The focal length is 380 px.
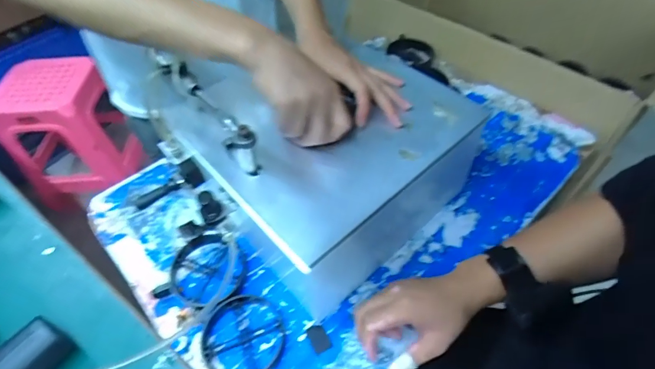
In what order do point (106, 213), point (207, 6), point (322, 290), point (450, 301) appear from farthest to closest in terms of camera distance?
point (106, 213), point (322, 290), point (450, 301), point (207, 6)

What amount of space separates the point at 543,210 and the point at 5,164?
1.810 metres

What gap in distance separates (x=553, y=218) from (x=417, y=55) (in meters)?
0.518

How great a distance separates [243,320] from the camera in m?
0.481

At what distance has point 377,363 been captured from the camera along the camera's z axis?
44.3 centimetres

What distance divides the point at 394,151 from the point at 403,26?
534mm

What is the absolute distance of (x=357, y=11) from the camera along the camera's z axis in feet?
2.892

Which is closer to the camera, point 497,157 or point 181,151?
point 181,151

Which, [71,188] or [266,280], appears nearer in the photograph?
[266,280]

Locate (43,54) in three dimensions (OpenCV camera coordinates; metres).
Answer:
(-1.121, -0.514, 1.485)

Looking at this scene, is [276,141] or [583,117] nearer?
[276,141]

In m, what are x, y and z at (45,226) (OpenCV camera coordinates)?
(-0.421, 0.063, 0.566)

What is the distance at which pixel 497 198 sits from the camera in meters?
0.578

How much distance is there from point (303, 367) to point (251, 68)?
34.1 cm

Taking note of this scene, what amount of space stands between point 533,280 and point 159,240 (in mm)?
504

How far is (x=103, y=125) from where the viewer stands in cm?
141.9

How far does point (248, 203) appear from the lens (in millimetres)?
402

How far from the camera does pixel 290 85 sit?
37.6 cm

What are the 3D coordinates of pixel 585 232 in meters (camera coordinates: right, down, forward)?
(0.292, 0.054, 0.427)

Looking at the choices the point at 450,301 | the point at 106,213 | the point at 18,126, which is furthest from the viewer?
the point at 18,126

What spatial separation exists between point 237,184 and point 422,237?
276 mm

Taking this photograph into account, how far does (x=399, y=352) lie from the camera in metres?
0.448

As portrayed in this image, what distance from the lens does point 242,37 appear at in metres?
0.369
